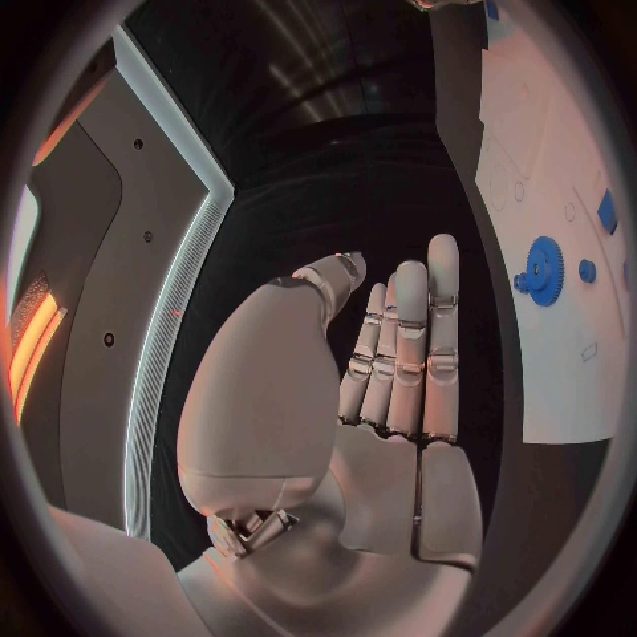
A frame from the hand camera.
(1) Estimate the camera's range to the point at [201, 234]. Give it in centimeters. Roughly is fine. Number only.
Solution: 136
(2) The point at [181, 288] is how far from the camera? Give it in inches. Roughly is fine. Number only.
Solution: 48
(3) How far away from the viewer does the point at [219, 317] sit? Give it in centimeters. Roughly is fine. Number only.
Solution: 100
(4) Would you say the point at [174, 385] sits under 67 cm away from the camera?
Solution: No.
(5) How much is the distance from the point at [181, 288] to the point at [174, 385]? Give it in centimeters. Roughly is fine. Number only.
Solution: 63
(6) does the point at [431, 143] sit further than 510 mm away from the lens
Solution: Yes.
